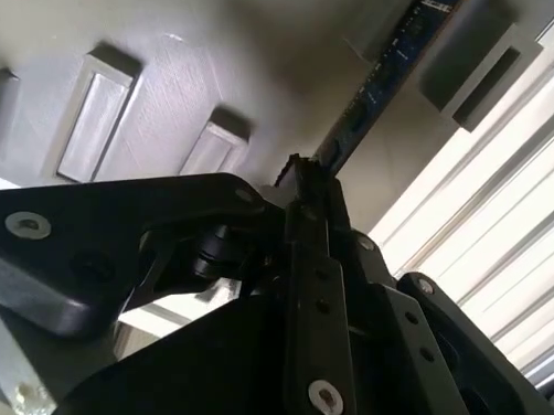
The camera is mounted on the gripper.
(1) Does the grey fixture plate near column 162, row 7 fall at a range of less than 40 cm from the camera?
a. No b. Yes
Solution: b
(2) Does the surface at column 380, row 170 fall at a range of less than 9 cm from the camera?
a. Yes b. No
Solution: b
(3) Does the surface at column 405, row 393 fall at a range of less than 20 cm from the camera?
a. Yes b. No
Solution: a
